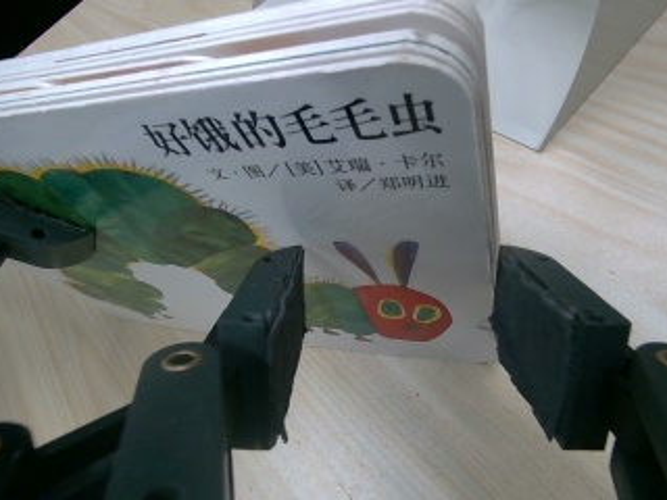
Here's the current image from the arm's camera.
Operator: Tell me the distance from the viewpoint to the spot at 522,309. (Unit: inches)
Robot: 3.3in
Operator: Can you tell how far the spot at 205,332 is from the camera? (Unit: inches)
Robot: 8.1in
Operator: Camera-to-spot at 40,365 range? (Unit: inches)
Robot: 9.2in
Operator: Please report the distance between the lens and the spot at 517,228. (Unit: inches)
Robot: 6.9in
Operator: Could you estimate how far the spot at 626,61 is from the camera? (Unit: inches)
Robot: 7.6in
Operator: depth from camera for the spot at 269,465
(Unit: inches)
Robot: 6.7in
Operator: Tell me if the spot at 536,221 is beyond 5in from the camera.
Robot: Yep
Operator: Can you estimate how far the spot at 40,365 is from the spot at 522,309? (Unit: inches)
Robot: 9.4in
